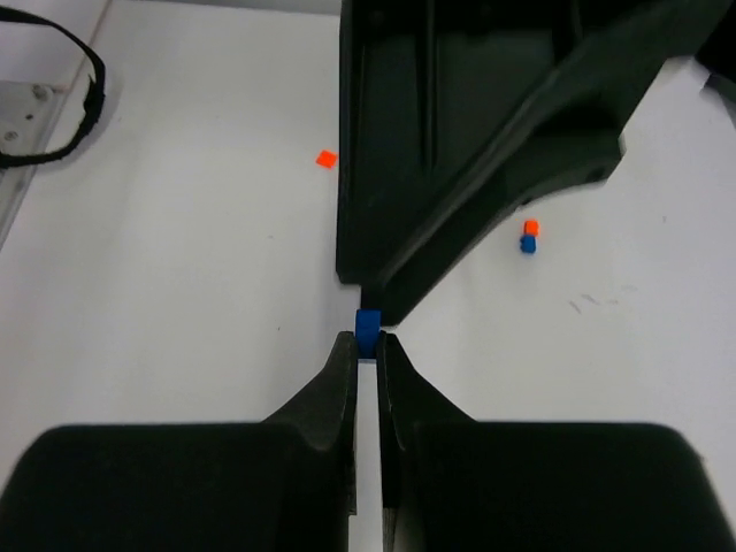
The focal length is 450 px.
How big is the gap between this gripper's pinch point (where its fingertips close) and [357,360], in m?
0.03

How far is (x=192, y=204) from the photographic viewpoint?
0.39 m

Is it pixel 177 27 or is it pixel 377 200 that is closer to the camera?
pixel 377 200

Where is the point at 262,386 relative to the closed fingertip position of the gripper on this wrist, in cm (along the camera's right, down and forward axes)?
(-7.8, 5.4, 17.4)

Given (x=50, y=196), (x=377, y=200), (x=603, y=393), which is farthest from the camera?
(x=50, y=196)

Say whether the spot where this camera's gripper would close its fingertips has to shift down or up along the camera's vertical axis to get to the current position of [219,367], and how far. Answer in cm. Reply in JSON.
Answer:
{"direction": "down", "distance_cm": 4.0}

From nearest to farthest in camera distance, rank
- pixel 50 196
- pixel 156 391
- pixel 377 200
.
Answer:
pixel 377 200 → pixel 156 391 → pixel 50 196

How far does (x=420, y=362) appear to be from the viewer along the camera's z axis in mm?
342

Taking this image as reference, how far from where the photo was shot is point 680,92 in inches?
20.24

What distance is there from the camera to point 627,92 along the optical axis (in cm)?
15.3

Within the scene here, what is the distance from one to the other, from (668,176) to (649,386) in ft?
0.76

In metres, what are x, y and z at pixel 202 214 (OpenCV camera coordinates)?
(-0.147, -0.057, 0.383)

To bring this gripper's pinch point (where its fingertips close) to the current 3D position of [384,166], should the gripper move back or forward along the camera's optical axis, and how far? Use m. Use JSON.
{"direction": "back", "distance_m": 0.031}

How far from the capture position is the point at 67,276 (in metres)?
0.35

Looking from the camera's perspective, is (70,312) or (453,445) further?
(70,312)

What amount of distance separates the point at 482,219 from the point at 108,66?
46.4cm

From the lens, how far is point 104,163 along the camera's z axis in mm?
397

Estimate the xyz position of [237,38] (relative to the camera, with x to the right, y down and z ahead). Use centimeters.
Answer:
(-15.1, -26.4, 48.8)

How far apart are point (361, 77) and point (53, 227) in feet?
1.16

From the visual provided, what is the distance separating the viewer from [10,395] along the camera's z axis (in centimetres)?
30.4

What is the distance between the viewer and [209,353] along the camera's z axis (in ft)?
1.08

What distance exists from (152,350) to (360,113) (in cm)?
27.7

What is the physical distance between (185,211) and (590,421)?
0.36 meters

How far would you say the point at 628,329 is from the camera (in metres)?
0.37

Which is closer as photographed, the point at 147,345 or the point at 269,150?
the point at 147,345

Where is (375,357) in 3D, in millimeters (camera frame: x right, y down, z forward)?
(0, 20, 121)

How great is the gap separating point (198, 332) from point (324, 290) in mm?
100
